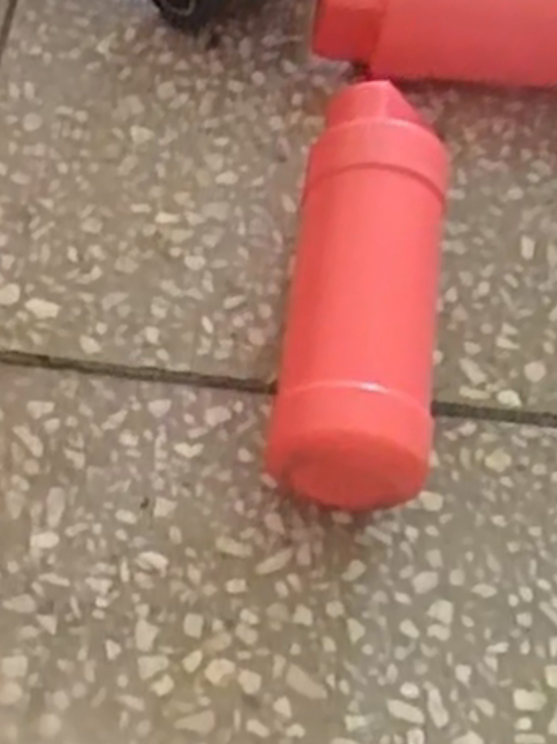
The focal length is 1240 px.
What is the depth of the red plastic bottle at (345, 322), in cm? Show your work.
Endpoints: (378, 81), (342, 511)
Real span ≈ 15.8 cm
Span in the image = √((378 - 342)² + (511 - 81)²) = 432 px
Depth = focal length · real span / span in the image = 1240 · 15.8 / 432 = 45.4 cm
